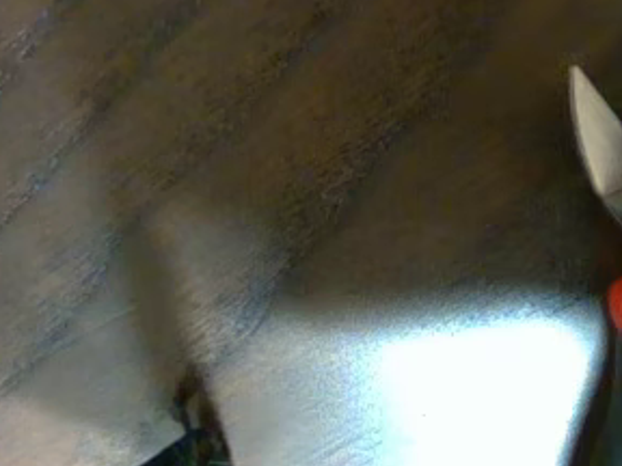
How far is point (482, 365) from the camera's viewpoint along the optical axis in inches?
3.50

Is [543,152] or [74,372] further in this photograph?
[74,372]

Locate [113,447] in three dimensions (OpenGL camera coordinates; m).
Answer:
(-0.026, -0.030, -0.103)

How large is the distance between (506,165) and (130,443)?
0.064 meters

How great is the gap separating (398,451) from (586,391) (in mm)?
27

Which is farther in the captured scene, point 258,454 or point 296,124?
point 258,454

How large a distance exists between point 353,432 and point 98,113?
5.2 cm

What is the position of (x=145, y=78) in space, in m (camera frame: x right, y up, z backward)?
(-0.017, 0.016, -0.079)

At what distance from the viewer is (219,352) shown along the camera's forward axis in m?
0.094

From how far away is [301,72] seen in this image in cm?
7.6

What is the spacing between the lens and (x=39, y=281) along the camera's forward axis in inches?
3.64

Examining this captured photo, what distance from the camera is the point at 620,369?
0.266 ft

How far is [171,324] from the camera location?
93mm

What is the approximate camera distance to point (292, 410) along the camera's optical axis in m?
0.096

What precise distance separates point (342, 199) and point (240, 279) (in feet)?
0.055

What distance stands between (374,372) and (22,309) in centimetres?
4.4

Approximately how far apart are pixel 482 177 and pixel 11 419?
0.072 meters

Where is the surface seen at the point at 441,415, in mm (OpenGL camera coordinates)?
(18, -25, -93)

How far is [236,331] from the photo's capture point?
0.301 feet

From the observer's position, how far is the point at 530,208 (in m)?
0.078
